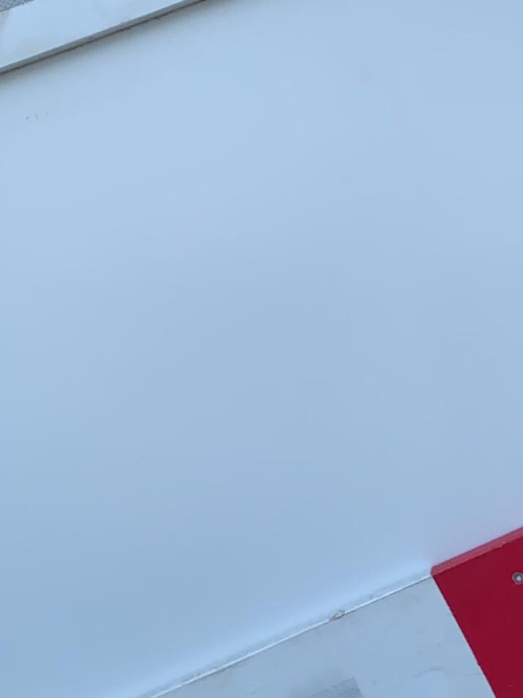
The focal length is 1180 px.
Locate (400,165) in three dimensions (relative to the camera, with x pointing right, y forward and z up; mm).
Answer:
(118, 996, 156)

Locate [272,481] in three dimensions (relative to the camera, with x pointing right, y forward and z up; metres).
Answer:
(0.01, 1.06, -0.12)

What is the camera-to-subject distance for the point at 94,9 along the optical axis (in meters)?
1.00

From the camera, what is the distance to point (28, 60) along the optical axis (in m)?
1.03

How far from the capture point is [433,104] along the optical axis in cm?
98

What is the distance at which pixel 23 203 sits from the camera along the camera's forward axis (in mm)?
1064

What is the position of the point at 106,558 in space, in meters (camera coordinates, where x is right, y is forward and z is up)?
(-0.14, 1.11, -0.19)

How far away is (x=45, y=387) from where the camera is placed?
1090mm

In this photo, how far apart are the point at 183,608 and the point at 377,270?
1.17 ft

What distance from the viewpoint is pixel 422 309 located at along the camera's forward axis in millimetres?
1013

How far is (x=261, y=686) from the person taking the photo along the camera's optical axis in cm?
108

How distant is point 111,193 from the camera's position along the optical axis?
1048mm

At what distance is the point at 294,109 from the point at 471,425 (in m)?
0.31

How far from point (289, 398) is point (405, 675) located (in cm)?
25

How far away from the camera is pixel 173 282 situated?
1.05 metres
